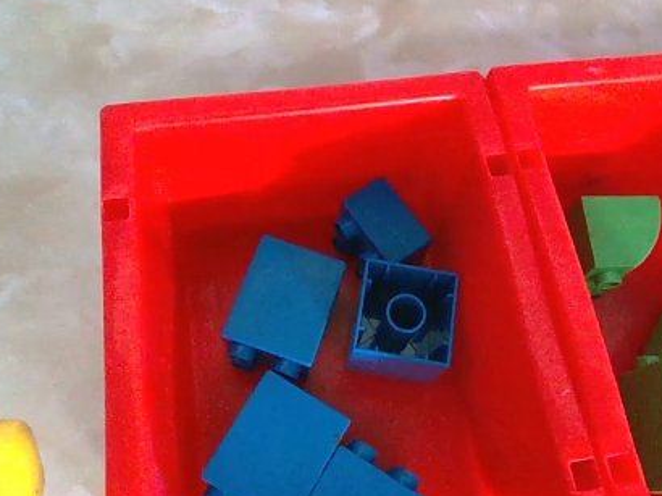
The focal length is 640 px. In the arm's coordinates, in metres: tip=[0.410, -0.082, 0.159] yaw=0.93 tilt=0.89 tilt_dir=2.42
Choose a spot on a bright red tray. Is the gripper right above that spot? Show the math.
Bright red tray: pixel (138, 319)
Going straight down, the gripper lands at: (314, 488)
Gap right in the image ~ -0.049 m
Gap up in the image ~ 0.038 m
Image right, in the arm's axes = (cos(yaw), sin(yaw)) = (cos(0.93), sin(0.93)) = (0.598, 0.802)
Image up, in the arm's axes = (-sin(yaw), cos(yaw)) = (-0.802, 0.598)
Move = gap right * image right + gap up * image up = -0.049 * (0.598, 0.802) + 0.038 * (-0.802, 0.598) = (-0.060, -0.017) m
New position = tip + move = (0.410, -0.082) + (-0.060, -0.017) = (0.350, -0.099) m
Length of the move = sqrt((-0.060)**2 + (-0.017)**2) = 0.062 m
Lined up (within 0.02 m)? 0.062 >= 0.02, so no
